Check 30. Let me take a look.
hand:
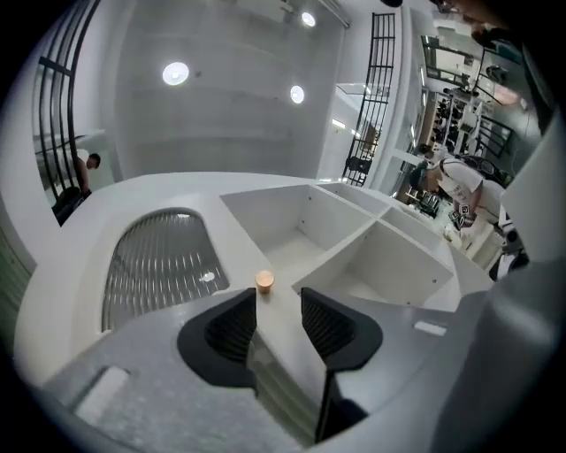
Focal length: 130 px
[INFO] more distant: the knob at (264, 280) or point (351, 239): point (351, 239)
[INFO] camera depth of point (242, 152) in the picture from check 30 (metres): 4.25
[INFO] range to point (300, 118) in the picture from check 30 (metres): 4.26
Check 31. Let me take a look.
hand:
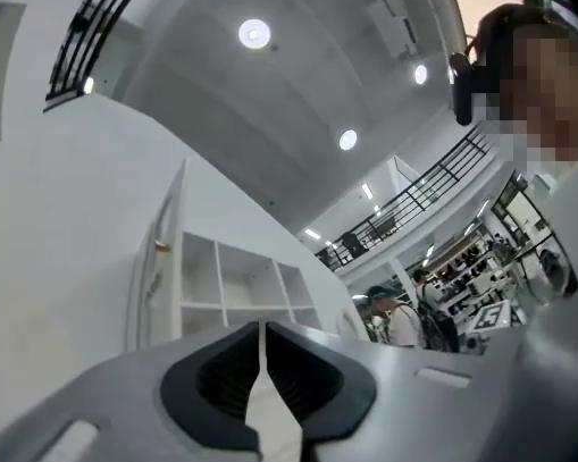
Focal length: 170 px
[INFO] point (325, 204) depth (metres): 6.48
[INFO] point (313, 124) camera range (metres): 4.68
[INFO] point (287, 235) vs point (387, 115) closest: point (287, 235)
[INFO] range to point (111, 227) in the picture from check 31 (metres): 0.56
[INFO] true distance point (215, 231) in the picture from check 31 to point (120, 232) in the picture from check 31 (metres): 0.65
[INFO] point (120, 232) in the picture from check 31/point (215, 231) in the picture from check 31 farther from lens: point (215, 231) in the picture from check 31
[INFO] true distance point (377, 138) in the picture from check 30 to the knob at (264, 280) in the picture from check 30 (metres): 5.03
